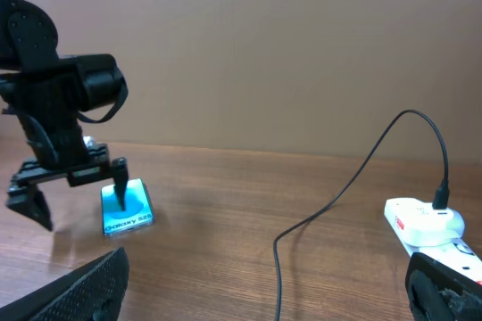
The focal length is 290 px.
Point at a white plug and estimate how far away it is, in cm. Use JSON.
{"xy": [426, 226], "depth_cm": 31.6}
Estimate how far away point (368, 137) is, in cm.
58.7
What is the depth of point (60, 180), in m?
0.552
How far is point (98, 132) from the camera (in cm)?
73.5
